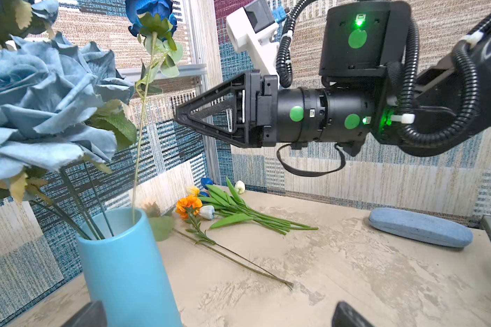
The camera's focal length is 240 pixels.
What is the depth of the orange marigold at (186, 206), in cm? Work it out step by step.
Physical size ≈ 7.5 cm
Endpoints: (176, 212), (200, 200)
Size in pixels = √((200 - 176)² + (212 - 200)²) = 27 px
Depth = focal length · physical size / size in pixels = 240 · 7.5 / 27 = 66.7 cm
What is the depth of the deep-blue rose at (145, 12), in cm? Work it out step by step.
Physical size ≈ 4.9 cm
Endpoints: (127, 16), (172, 8)
Size in pixels = √((172 - 127)² + (16 - 8)²) = 46 px
Depth = focal length · physical size / size in pixels = 240 · 4.9 / 46 = 25.6 cm
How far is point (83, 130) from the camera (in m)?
0.17
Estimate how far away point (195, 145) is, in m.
0.86
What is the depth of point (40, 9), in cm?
18.6
